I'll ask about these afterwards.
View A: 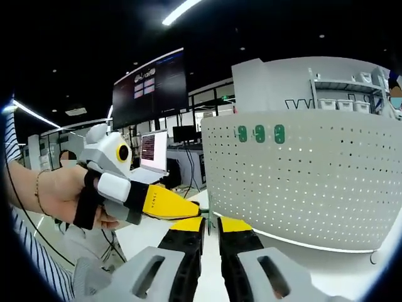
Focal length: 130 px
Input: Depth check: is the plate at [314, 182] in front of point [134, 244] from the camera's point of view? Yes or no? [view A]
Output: Yes.
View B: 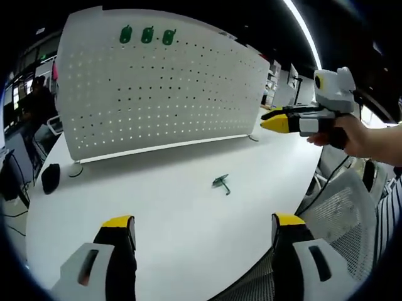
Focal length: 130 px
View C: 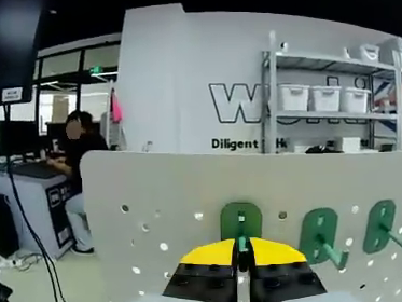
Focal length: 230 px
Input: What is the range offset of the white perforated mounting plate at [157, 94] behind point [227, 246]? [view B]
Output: 119mm.
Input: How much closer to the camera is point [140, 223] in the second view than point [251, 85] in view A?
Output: 2386mm.
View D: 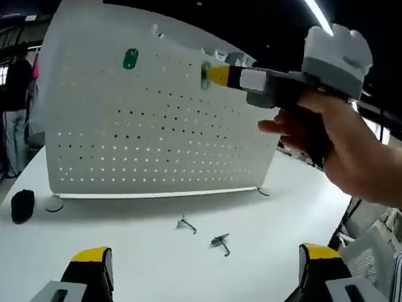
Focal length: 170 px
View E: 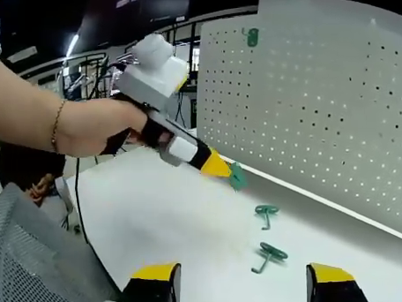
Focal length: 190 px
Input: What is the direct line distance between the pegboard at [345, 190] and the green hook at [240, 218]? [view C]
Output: 69mm.
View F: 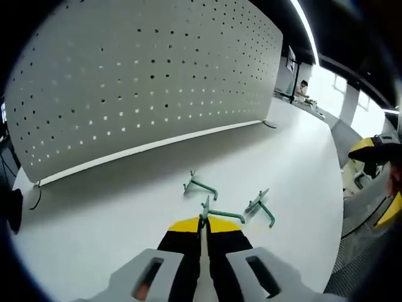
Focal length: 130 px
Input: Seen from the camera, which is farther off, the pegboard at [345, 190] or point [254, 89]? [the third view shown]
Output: Point [254, 89].
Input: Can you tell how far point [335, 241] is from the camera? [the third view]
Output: 128mm.
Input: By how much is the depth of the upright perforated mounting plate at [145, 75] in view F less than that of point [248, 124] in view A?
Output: 171mm.
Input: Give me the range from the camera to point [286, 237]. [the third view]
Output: 133mm.
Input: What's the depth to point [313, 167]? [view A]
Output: 227mm.
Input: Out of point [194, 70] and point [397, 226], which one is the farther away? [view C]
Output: Point [194, 70].
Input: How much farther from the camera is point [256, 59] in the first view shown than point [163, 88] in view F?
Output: 2120mm.
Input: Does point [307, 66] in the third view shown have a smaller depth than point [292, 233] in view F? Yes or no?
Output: No.
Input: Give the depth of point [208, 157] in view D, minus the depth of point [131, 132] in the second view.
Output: 150mm.
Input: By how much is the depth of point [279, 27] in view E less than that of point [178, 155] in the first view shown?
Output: 2267mm.
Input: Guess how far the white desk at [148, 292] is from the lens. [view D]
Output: 165mm.
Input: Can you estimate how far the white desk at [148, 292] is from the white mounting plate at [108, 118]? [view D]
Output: 318mm.
